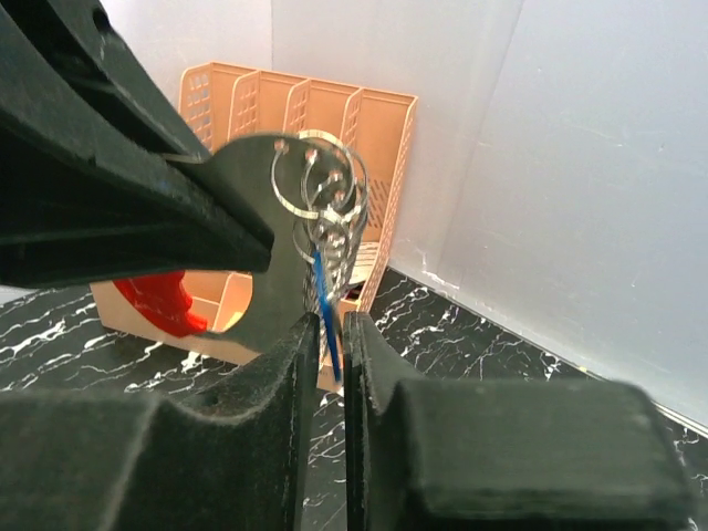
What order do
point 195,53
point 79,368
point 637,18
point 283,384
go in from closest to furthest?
point 283,384 → point 637,18 → point 79,368 → point 195,53

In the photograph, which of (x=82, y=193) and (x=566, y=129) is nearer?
(x=82, y=193)

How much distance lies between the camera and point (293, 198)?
128 mm

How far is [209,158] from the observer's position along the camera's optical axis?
0.121 m

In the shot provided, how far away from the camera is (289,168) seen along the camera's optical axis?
12.0cm

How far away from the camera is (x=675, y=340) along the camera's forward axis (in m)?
0.530

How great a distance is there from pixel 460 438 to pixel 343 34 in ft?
2.448

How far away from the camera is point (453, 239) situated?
0.682m

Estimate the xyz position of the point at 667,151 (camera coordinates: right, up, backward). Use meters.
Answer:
(0.344, 0.131, -0.473)

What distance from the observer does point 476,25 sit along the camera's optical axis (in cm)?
55.3

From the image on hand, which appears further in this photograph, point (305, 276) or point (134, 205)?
point (305, 276)

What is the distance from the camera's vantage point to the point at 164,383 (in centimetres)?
49.7

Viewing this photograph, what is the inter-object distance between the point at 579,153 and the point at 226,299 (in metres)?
0.467

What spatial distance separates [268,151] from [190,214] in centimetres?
2.9

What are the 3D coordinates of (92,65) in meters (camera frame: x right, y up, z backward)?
(-0.063, 0.049, -0.103)

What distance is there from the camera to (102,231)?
121mm

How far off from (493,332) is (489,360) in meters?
0.059

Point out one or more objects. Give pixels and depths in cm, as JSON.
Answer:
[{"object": "blue key", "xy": [323, 297], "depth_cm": 13.6}]
